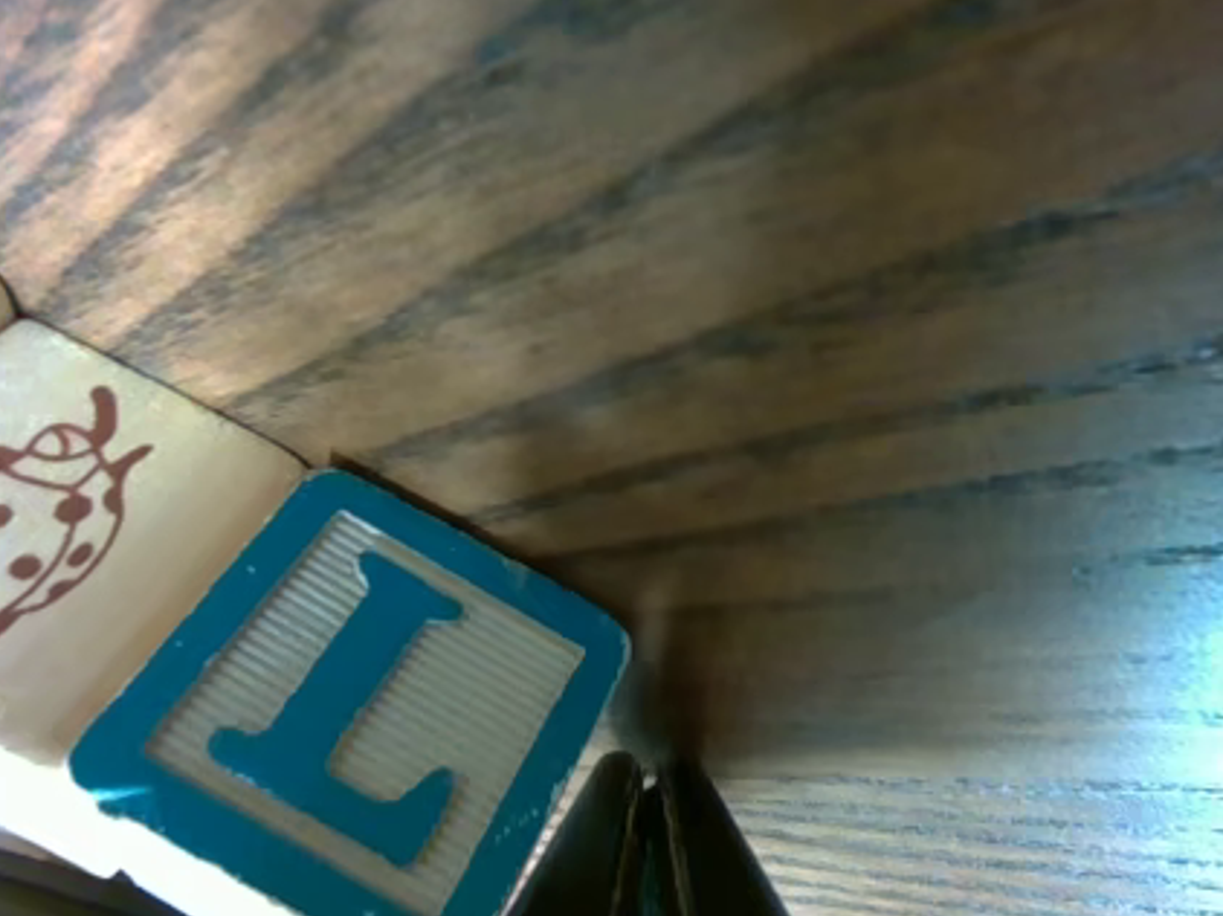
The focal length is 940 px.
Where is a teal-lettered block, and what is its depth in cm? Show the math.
Location: (343, 737)
Edge pixels: (255, 888), (452, 527)
Apparent span = sqrt((452 - 255)^2 + (888 - 527)^2) = 411 px
Physical span ≈ 3.1 cm
Depth = focal length * physical span / apparent span = 940 * 3.1 / 411 = 7.1 cm
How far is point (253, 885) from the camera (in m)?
0.068
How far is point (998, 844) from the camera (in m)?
0.083
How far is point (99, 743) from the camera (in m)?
0.070
